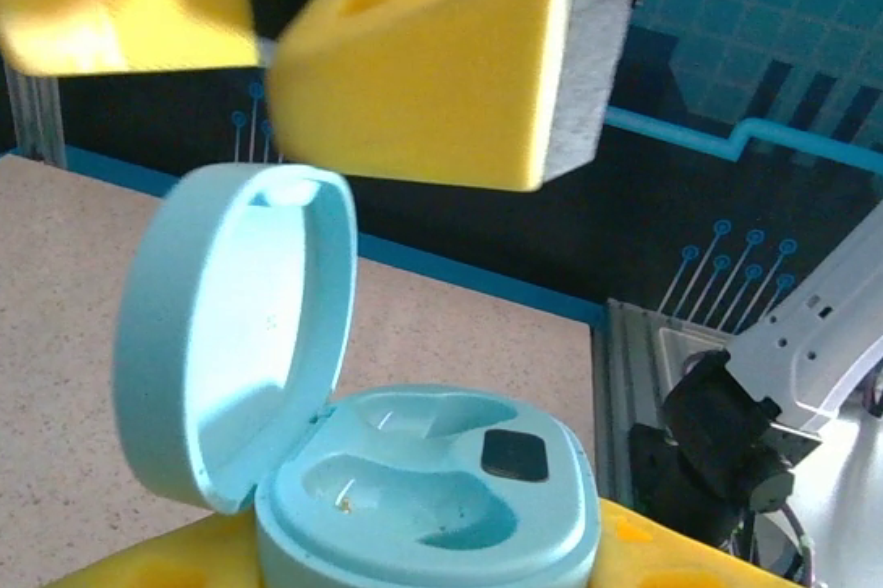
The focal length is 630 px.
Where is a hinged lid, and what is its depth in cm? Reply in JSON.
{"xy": [234, 321], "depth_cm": 7.8}
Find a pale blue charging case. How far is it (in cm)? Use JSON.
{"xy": [428, 512], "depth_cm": 7.1}
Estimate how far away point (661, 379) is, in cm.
64.2
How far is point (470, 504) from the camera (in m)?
0.071
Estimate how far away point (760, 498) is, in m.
0.397
